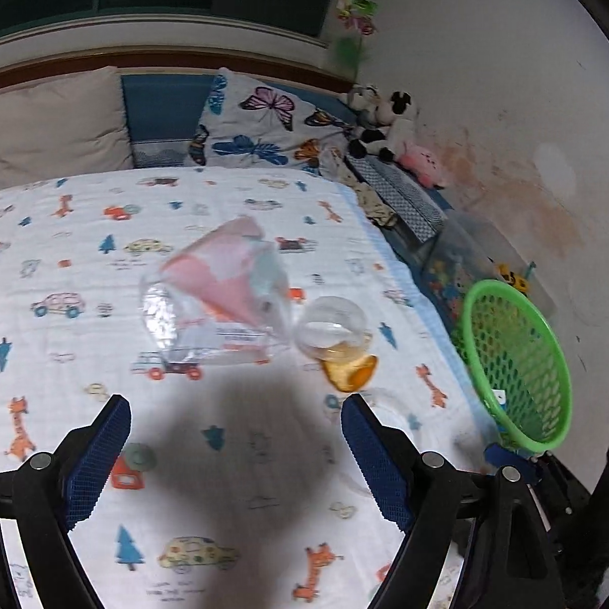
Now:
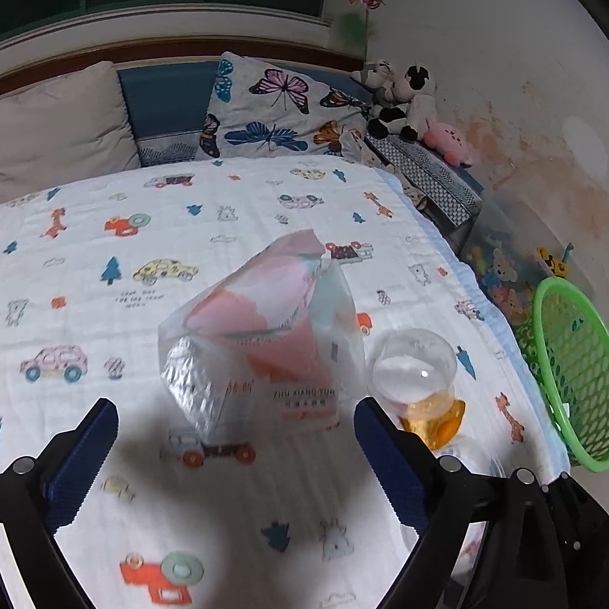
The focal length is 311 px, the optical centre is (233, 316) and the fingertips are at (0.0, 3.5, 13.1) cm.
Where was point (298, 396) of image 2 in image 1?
[236, 333]
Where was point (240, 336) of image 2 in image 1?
[197, 287]
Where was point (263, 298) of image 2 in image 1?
[216, 263]
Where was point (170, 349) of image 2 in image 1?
[147, 290]
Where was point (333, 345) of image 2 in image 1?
[267, 303]
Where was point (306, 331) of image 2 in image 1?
[246, 290]
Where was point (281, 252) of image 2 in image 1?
[230, 232]
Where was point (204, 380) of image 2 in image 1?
[169, 314]
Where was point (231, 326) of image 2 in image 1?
[191, 279]
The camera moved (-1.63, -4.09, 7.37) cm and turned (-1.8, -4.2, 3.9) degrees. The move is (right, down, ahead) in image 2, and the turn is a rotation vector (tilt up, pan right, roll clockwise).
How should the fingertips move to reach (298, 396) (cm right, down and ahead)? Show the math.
In image 1: (236, 333)
Lens distortion: small
With the camera's turn undone = (236, 333) rotated by (1.8, 4.2, -3.9) degrees = (260, 322)
Parallax in y = 322 - 396 = -74 px
Pixels from centre = 322 - 316 = 6 px
Depth = (focal length × move down - pixels from centre × move ahead) / parallax = (311 × (-4.09) - 6 × 7.37) / (-74) = (-1271.99 - 44.22) / (-74) = -1316.21 / (-74) = 17.8 cm
Right of the camera ≈ 3.8 cm
Down from the camera ≈ 4.7 cm
Offset = (right, down, depth) - fingertips = (3.8, 4.7, 17.8) - (0.0, 3.5, 13.1) = (3.8, 1.2, 4.7) cm
If I closed now, would that point be between the fingertips? no
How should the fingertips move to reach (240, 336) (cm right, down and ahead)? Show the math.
In image 1: (197, 287)
Lens distortion: small
With the camera's turn undone = (197, 287) rotated by (1.8, 4.2, -3.9) degrees = (218, 279)
Parallax in y = 279 - 336 = -57 px
Pixels from centre = 279 - 316 = -37 px
Depth = (focal length × move down - pixels from centre × move ahead) / parallax = (311 × (-4.09) - (-37) × 7.37) / (-57) = (-1271.99 - (-272.69)) / (-57) = -999.3 / (-57) = 17.5 cm
Right of the camera = (x - centre x) × depth / focal length = (240 - 233) × 17.5 / 311 = 0.4 cm
Down from the camera = (y - centre y) × depth / focal length = (336 - 316) × 17.5 / 311 = 1.1 cm
Offset = (right, down, depth) - fingertips = (0.4, 1.1, 17.5) - (0.0, 3.5, 13.1) = (0.4, -2.4, 4.4) cm
If I closed now, would that point be between the fingertips? no
